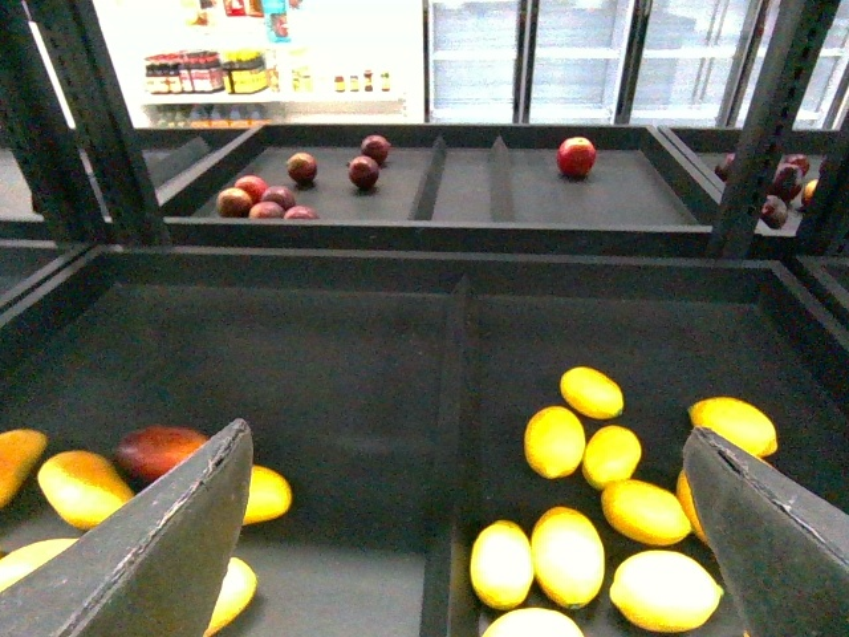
Input: Give the horizontal direction the small yellow fruit @ [614, 451] has to move in to be centred in the image.
Output: left
Input: Is the lemon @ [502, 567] too wide to fit in the gripper, which opens to 7 cm? Answer yes or no.
Output: no
Input: The small yellow fruit @ [614, 451] is the goal: which vertical direction on screen gets the lemon there?
Output: up
Input: Does the small yellow fruit @ [614, 451] have a width below 9.4 cm? Answer yes or no.
Output: yes
